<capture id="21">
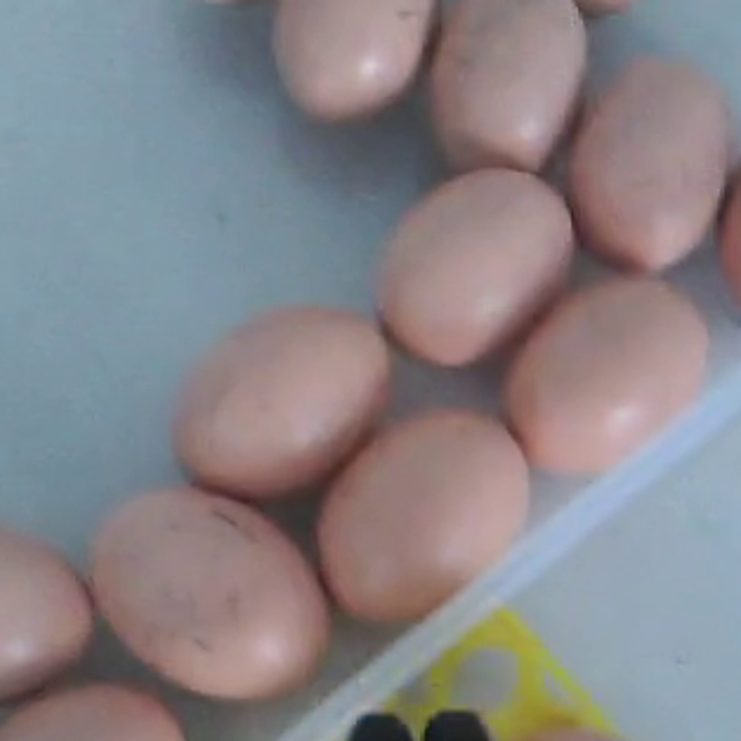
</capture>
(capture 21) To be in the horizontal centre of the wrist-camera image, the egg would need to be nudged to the right.
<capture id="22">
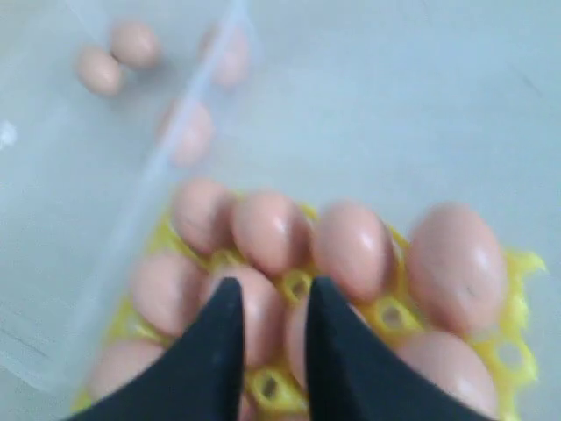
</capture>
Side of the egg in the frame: right.
